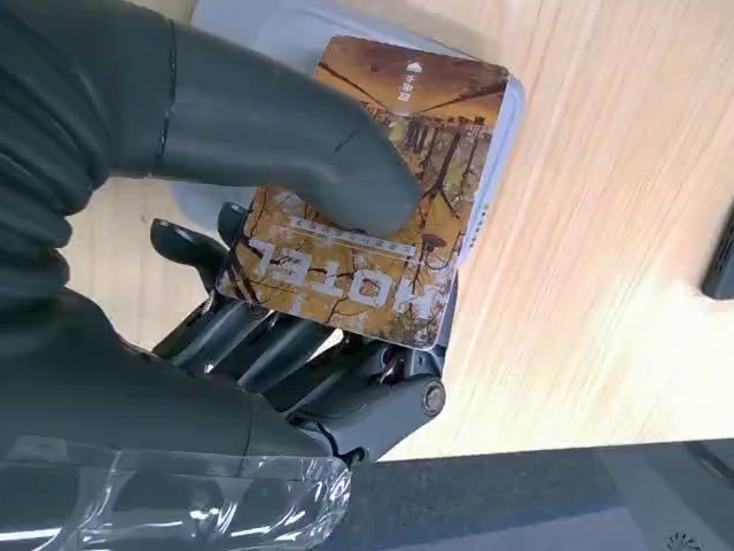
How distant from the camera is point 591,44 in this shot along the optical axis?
0.224 metres

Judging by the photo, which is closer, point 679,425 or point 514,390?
point 514,390

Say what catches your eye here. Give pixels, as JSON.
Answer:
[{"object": "brown card", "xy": [437, 137]}]

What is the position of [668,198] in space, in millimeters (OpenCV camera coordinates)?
(178, -46, 279)

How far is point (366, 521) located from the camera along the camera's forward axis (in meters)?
1.507

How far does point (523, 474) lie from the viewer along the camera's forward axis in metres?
1.661

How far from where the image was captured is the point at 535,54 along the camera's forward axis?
0.716 ft

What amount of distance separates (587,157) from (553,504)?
1.900 m

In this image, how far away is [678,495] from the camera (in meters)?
1.158

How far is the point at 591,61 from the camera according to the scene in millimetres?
227

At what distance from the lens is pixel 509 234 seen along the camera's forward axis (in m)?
0.256

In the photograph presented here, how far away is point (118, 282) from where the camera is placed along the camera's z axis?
0.219 metres

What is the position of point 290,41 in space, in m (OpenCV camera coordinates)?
(-0.028, -0.085, 0.184)

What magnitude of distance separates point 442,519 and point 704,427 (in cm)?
139.3

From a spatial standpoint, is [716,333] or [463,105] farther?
[716,333]

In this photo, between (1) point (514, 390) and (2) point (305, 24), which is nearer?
(2) point (305, 24)

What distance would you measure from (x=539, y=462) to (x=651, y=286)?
5.107 feet

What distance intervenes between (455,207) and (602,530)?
2.396 metres
